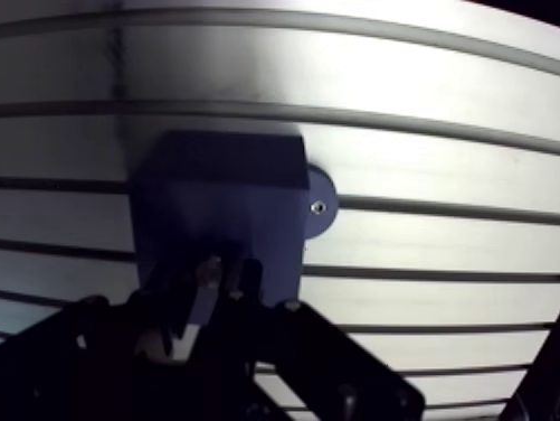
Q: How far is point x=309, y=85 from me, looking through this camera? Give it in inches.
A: 8.5 inches
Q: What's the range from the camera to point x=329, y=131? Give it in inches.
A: 9.0 inches
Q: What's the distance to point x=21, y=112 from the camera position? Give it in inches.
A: 8.9 inches
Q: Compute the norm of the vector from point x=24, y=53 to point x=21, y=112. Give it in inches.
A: 1.5 inches
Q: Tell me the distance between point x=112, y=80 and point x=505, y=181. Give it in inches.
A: 9.4 inches
